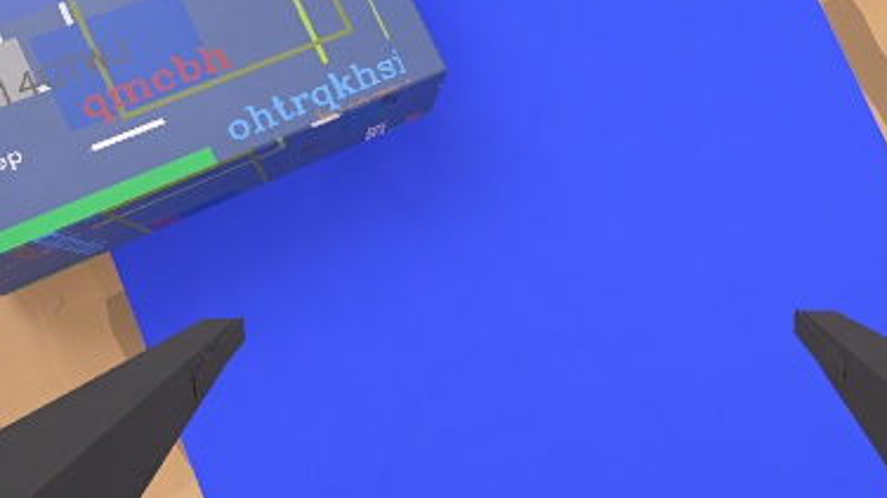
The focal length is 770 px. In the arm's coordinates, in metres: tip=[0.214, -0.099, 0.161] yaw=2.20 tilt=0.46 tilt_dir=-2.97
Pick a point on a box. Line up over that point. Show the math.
Box: pixel (109, 38)
Going straight down, the gripper lands at: (429, 319)
Error right in the picture ~ -0.095 m
Error up in the picture ~ 0.078 m
Picture right, in the arm's axes = (cos(yaw), sin(yaw)) = (cos(2.20), sin(2.20)) = (-0.589, 0.808)
Picture up, in the arm's axes = (-sin(yaw), cos(yaw)) = (-0.808, -0.589)
Move = error right * picture right + error up * picture up = -0.095 * (-0.589, 0.808) + 0.078 * (-0.808, -0.589) = (-0.007, -0.123) m
New position = tip + move = (0.214, -0.099) + (-0.007, -0.123) = (0.207, -0.222) m
Distance to move = sqrt((-0.007)**2 + (-0.123)**2) = 0.123 m
Lined up before moving (within 0.02 m)? 0.123 >= 0.02, so no
